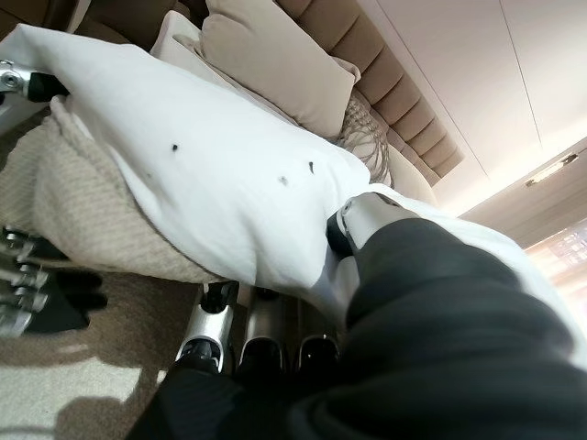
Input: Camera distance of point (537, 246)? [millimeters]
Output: 1940 millimeters.
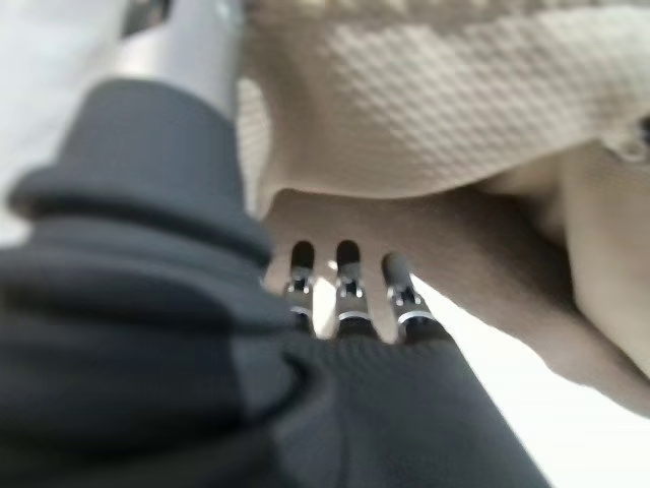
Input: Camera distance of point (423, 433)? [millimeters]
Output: 62 millimeters.
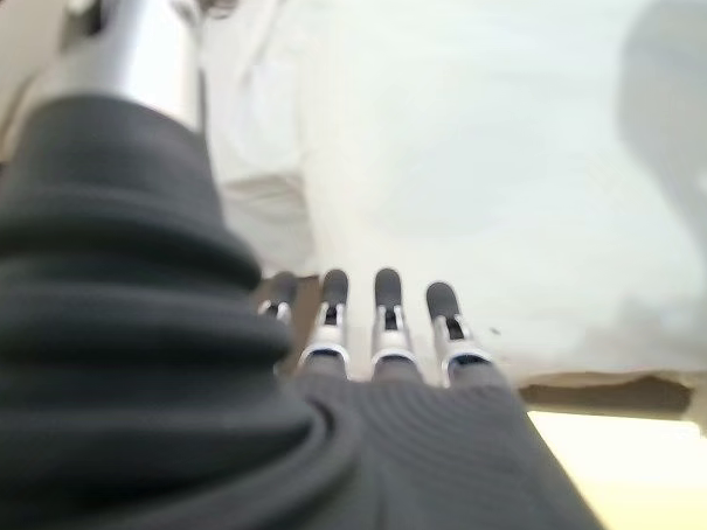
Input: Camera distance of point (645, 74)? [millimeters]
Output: 265 millimeters.
